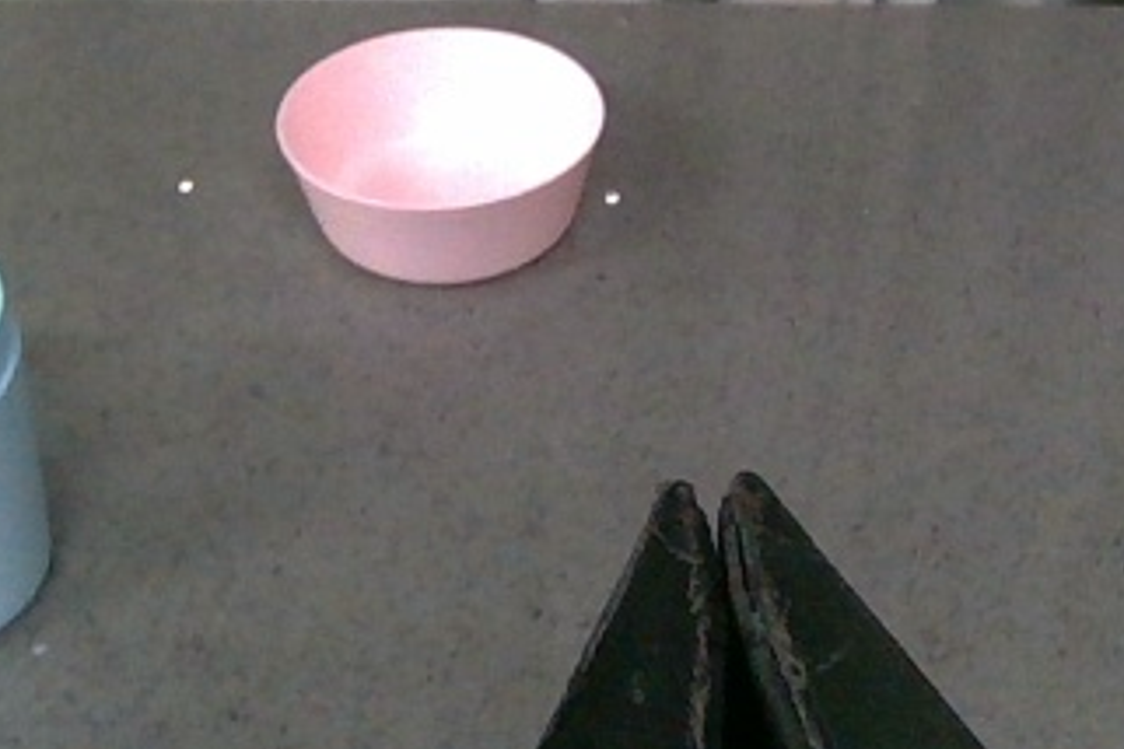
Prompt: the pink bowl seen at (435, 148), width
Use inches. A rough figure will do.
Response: 4 in.

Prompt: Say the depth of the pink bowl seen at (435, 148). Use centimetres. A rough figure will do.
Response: 57 cm.

